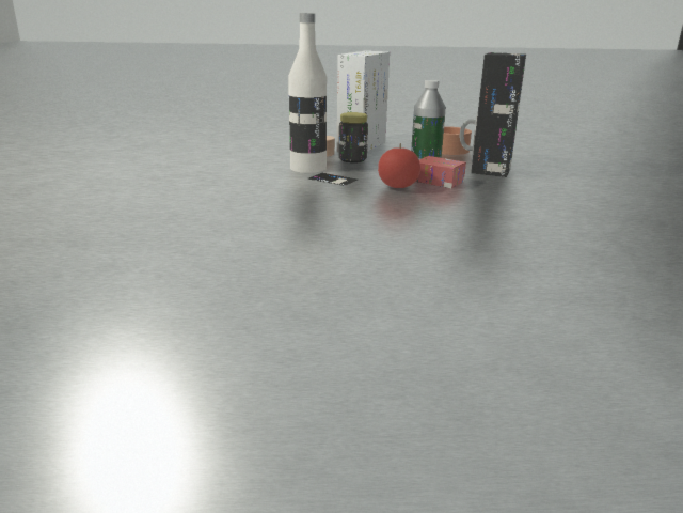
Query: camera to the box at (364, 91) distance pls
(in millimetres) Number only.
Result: 1254
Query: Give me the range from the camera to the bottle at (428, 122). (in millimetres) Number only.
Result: 1191
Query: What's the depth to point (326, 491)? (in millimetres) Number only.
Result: 394
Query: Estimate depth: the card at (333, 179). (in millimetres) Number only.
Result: 1118
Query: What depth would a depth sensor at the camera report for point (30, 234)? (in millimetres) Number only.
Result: 823
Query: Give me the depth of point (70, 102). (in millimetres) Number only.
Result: 1952
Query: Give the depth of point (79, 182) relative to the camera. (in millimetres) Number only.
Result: 1071
